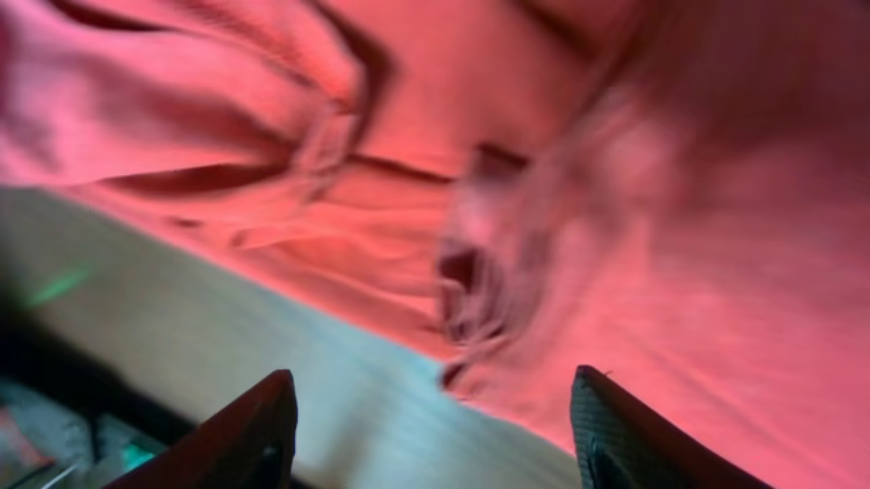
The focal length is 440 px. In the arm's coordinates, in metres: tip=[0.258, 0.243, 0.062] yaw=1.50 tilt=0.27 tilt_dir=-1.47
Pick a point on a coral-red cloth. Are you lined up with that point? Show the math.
Coral-red cloth: pixel (545, 182)
Spot straight below the gripper: (472, 287)
Gap right in the image ~ 0.018 m
Gap up in the image ~ 0.033 m
Image right, in the arm's axes = (cos(yaw), sin(yaw)) = (cos(1.50), sin(1.50)) = (0.071, 0.997)
Image up, in the arm's axes = (-sin(yaw), cos(yaw)) = (-0.997, 0.071)
Move = gap right * image right + gap up * image up = 0.018 * (0.071, 0.997) + 0.033 * (-0.997, 0.071) = (-0.032, 0.020) m
Goal = tip + move = (0.258, 0.243) + (-0.032, 0.020) = (0.226, 0.263) m
Length of the move = sqrt((-0.032)**2 + 0.020**2) = 0.038 m
Lined up (within 0.02 m)? 0.038 >= 0.02, so no
